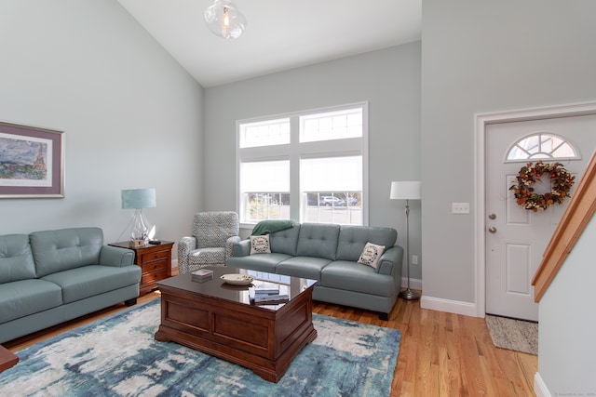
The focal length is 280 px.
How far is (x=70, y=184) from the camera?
3.57m

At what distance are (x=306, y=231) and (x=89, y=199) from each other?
2.95m

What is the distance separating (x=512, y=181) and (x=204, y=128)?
4.96m

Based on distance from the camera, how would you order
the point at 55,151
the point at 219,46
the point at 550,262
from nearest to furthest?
the point at 550,262 → the point at 55,151 → the point at 219,46

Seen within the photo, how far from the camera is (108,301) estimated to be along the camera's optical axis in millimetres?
3039

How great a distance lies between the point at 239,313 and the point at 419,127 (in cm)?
322

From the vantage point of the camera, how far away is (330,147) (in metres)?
4.33

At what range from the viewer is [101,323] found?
279cm

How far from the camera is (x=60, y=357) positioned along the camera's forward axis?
220 cm

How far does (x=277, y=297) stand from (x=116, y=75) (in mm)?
3962

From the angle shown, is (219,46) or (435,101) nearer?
(435,101)

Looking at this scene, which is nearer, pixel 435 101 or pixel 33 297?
pixel 33 297

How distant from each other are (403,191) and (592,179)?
2139mm

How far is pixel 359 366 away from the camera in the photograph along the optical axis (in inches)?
83.1

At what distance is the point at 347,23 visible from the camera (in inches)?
145

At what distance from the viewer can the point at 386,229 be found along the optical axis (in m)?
3.63

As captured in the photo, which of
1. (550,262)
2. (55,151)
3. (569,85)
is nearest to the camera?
(550,262)

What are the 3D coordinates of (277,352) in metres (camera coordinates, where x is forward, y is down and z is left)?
(1.98, 1.08, 0.15)

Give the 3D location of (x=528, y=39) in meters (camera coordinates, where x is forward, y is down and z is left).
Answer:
(2.79, -1.57, -2.28)

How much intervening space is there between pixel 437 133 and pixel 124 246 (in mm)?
4102

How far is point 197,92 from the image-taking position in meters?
5.39

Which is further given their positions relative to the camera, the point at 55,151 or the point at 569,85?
the point at 55,151

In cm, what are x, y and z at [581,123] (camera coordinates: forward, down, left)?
(268, -71, -268)
